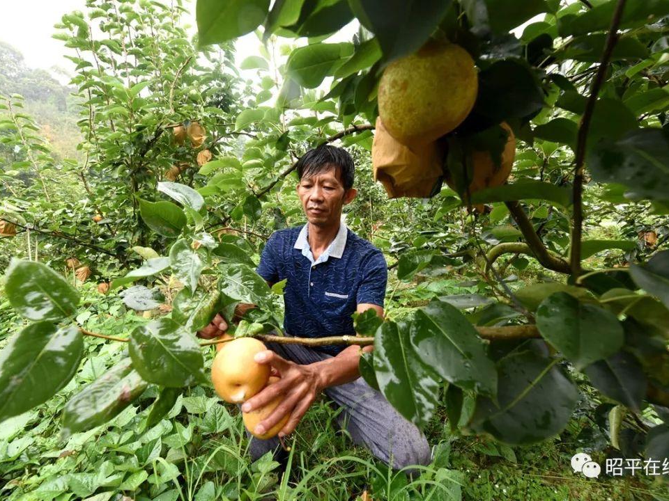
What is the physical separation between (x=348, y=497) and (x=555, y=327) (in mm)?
1190

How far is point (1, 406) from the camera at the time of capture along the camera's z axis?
25 cm

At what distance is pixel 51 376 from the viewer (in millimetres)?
277

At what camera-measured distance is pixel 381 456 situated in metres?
1.23

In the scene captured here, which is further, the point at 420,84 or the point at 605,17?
the point at 605,17

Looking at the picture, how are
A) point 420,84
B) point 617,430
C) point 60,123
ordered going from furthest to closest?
point 60,123, point 617,430, point 420,84

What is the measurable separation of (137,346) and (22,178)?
18.2 m

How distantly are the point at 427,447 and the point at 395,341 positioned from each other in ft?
3.59

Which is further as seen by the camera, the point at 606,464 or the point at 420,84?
the point at 606,464

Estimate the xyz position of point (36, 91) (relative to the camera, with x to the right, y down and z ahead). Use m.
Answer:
(-21.03, -11.23, 23.10)

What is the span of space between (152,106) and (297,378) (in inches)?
52.2

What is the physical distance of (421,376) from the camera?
0.30m

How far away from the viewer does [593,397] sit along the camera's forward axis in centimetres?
136

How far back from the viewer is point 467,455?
54.2 inches

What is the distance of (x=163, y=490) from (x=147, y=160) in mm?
1417

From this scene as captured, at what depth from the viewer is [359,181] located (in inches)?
151

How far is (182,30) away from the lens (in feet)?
5.79

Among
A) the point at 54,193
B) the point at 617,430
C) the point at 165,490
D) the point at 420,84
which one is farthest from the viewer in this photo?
the point at 54,193

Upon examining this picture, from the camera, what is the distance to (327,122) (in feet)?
2.48

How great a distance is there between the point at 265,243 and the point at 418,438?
1.11 m

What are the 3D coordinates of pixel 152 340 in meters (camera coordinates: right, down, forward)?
(-0.17, 0.08, 0.30)

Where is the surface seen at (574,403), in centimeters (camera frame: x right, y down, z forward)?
(20, 13, 28)

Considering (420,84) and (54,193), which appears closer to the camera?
(420,84)
